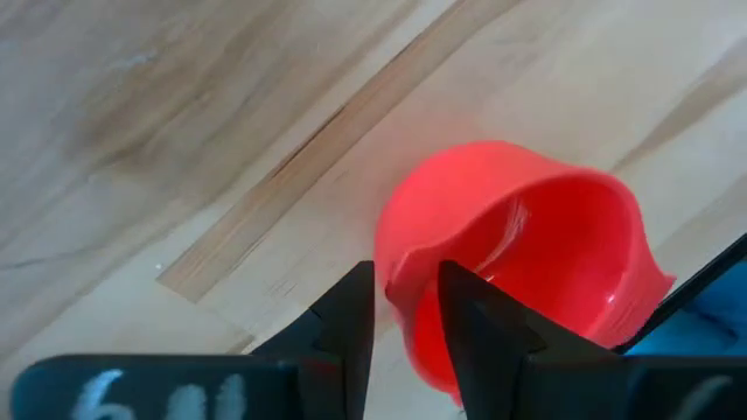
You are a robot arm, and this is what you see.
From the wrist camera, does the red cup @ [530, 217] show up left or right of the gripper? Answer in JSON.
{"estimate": "right"}
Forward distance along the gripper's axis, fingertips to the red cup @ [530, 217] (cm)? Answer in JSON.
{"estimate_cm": 3.4}
